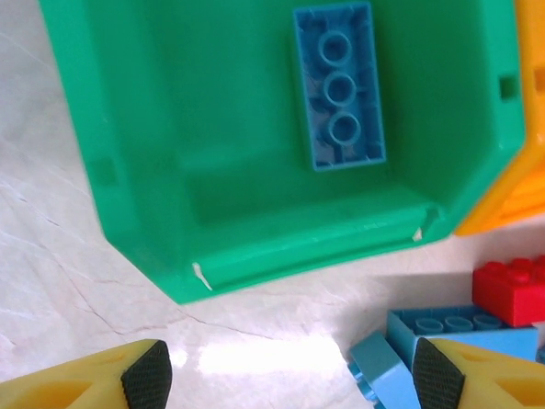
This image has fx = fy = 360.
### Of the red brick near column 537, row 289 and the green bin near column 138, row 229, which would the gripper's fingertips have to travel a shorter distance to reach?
the green bin

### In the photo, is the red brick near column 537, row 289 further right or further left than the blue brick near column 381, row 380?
right

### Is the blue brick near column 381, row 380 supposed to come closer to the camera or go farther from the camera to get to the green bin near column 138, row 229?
closer

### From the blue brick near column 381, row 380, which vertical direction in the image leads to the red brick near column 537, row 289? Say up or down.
up

